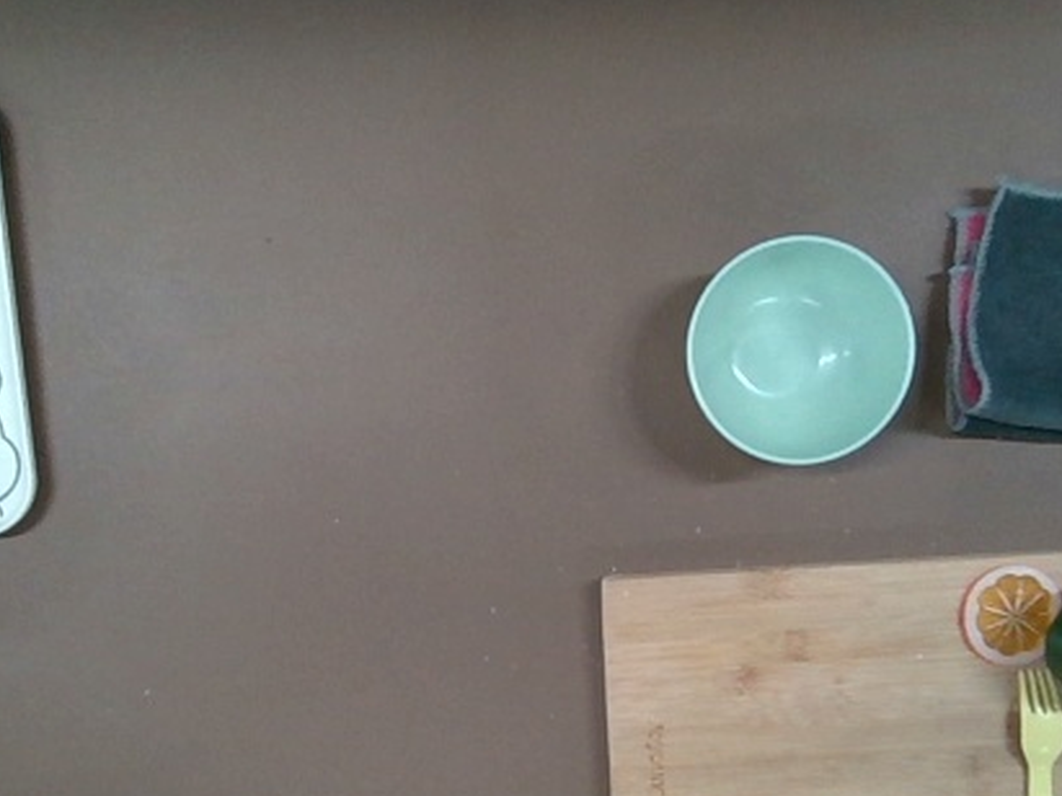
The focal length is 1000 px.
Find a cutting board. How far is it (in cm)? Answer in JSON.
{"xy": [807, 714], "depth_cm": 57.9}
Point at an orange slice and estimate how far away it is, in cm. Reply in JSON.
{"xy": [1009, 611], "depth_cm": 56.6}
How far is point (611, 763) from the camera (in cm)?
58.7
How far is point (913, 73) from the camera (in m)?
0.562
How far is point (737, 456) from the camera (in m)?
0.583
